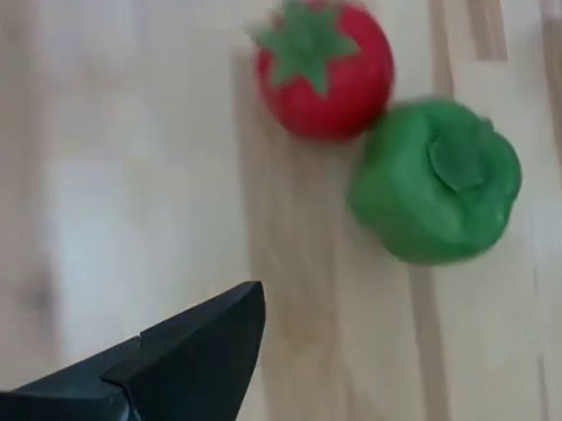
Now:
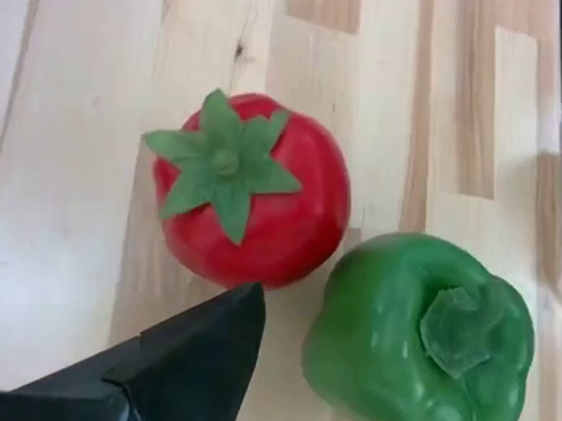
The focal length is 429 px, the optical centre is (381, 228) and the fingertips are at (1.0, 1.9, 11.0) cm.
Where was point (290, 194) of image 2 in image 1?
[353, 57]
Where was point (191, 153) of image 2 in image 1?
[280, 41]
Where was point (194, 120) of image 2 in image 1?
[277, 19]
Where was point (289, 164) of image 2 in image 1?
[349, 35]
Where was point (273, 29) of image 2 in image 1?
out of view
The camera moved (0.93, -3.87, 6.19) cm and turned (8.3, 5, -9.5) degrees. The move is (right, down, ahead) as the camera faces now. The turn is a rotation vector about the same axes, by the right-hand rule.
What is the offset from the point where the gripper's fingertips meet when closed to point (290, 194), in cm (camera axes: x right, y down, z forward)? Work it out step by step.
Match in image 1: (353, 57)
Lens distortion: small
Corrected for the turn = (353, 57) rotated by (-8.3, -5, 9.5) degrees = (340, 119)
Disparity in y = 119 − 194 = -75 px
Pixels from centre = 119 − 228 = -109 px
Depth = (focal length × move down − pixels from centre × move ahead) / disparity = (429 × (-3.87) − (-109) × 6.19) / (-75) = (-1660.23 − (-674.71)) / (-75) = -985.52 / (-75) = 13.1 cm
Right of the camera = (x − centre x) × depth / focal length = (290 − 381) × 13.1 / 429 = -2.8 cm
Down from the camera = (y − centre y) × depth / focal length = (194 − 228) × 13.1 / 429 = -1.0 cm
From the fingertips = (right, down, depth) − fingertips = (-2.8, -1.0, 13.1) − (1.0, 1.9, 11.0) = (-3.8, -2.9, 2.1) cm
Between the fingers? no
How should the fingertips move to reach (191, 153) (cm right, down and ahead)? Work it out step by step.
Match in image 1: (280, 41)
Lens distortion: small
Corrected for the turn = (280, 41) rotated by (-8.3, -5, 9.5) degrees = (273, 91)
Disparity in x = 273 − 191 = 82 px
Pixels from centre = 273 − 381 = -108 px
Depth = (focal length × move right − pixels from centre × move ahead) / disparity = (429 × 0.93 − (-108) × 6.19) / 82 = (398.97 − (-668.52)) / 82 = 1067.49 / 82 = 13.0 cm
Right of the camera = (x − centre x) × depth / focal length = (191 − 381) × 13.0 / 429 = -5.8 cm
Down from the camera = (y − centre y) × depth / focal length = (153 − 228) × 13.0 / 429 = -2.3 cm
From the fingertips = (right, down, depth) − fingertips = (-5.8, -2.3, 13.0) − (1.0, 1.9, 11.0) = (-6.8, -4.2, 2.0) cm
Between the fingers? no
